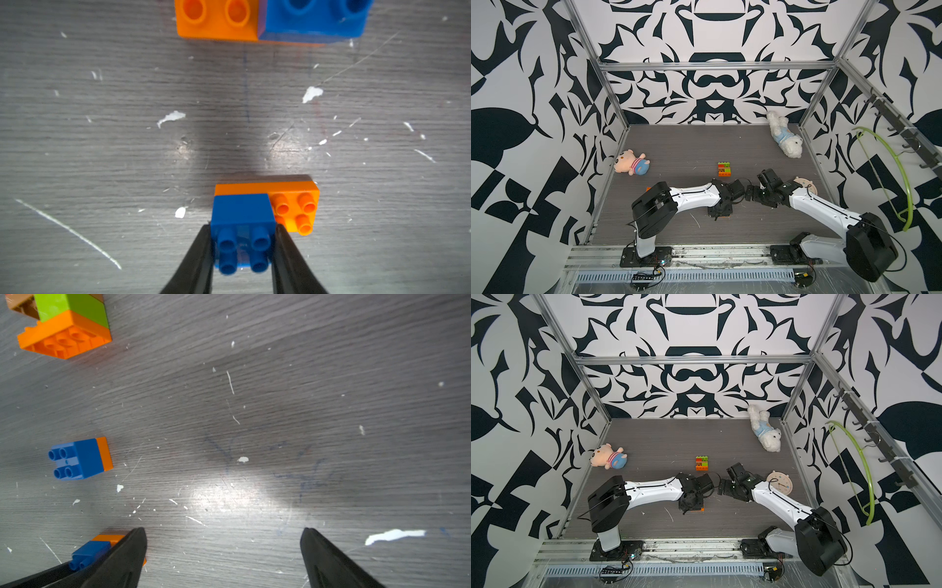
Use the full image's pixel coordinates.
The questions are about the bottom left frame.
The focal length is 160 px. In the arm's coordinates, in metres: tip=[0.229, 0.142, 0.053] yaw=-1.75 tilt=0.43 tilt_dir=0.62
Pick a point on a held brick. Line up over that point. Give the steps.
Held brick: at (89, 551)
Where the gripper would land: (245, 499)
Gap right in the picture: about -0.155 m
Gap up in the picture: about -0.066 m
Picture right, in the arm's axes = (cos(yaw), sin(yaw)) = (cos(-1.75), sin(-1.75)) = (-0.178, -0.984)
Picture up, in the arm's axes = (-sin(yaw), cos(yaw)) = (0.984, -0.178)
Move = gap right * picture right + gap up * picture up = -0.155 * (-0.178, -0.984) + (-0.066) * (0.984, -0.178) = (-0.037, 0.164) m
New position = tip + move = (0.229, 0.142) + (-0.037, 0.164) = (0.192, 0.306) m
Length of the move = sqrt((-0.037)^2 + 0.164^2) = 0.168 m
Lined up to begin with (within 0.02 m)? 0.168 >= 0.02, so no
